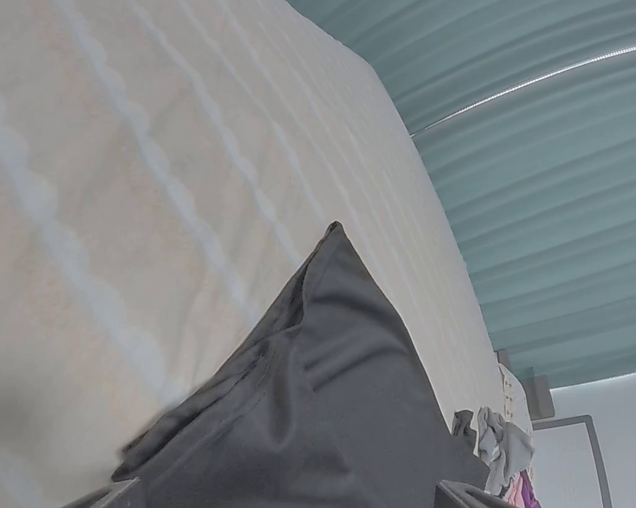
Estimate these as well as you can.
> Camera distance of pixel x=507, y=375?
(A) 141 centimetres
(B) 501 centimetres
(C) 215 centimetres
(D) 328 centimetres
(A)
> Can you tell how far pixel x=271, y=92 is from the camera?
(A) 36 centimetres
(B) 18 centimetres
(A)
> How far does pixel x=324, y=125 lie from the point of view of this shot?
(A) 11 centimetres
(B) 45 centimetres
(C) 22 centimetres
(B)
